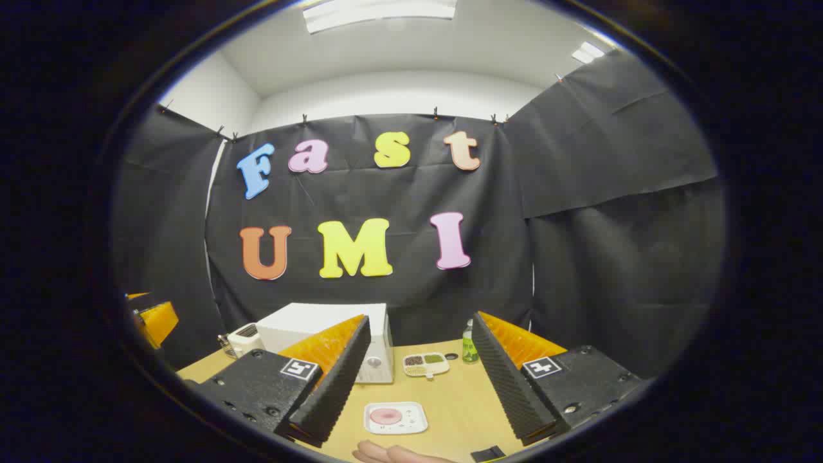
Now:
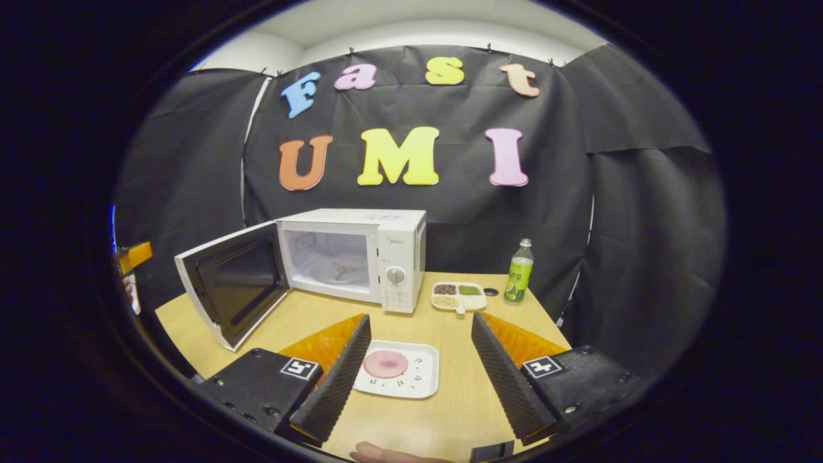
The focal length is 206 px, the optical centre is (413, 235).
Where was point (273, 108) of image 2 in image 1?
[230, 183]
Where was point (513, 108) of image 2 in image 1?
[455, 187]
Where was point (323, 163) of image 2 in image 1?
[285, 254]
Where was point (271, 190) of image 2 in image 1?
[238, 277]
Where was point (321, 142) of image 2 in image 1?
[281, 233]
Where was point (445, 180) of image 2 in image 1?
[398, 269]
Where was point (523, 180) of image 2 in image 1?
[466, 261]
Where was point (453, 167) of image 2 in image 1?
[404, 256]
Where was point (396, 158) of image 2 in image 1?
[352, 252]
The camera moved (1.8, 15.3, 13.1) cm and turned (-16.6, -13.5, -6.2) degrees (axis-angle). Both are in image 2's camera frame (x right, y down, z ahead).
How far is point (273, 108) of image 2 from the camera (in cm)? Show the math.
In image 1: (230, 183)
Lens distortion: too large to triangulate
Estimated depth ≈ 69.8 cm
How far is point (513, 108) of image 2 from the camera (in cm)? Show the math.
In image 1: (455, 187)
Lens distortion: too large to triangulate
Estimated depth ≈ 68.1 cm
